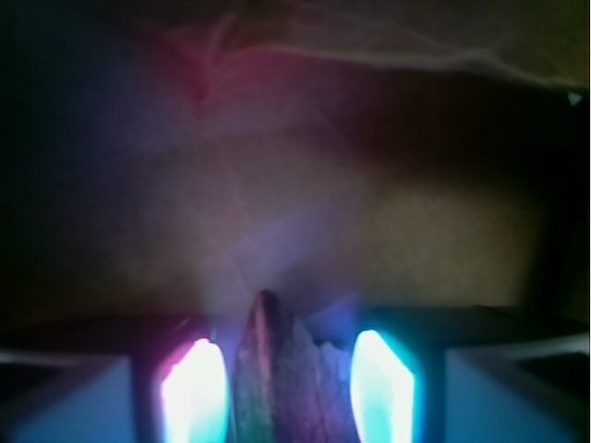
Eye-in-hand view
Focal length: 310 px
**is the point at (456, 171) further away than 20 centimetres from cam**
No

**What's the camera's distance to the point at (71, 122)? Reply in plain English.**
Somewhere near 7.8 centimetres.

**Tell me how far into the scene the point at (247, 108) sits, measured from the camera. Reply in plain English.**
I'd estimate 8.2 centimetres.

